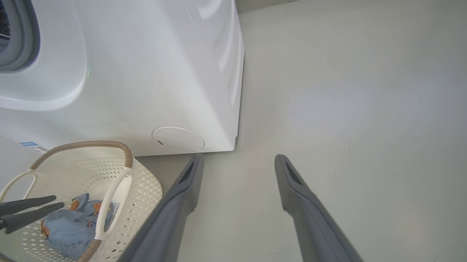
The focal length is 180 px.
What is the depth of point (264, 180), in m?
0.360
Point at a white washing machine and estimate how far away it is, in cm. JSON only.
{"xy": [122, 68], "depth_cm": 22.5}
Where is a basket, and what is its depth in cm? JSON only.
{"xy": [95, 167], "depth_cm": 42.3}
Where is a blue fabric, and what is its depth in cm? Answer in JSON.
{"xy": [68, 225], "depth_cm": 31.3}
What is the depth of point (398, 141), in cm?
33.4
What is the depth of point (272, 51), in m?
0.591
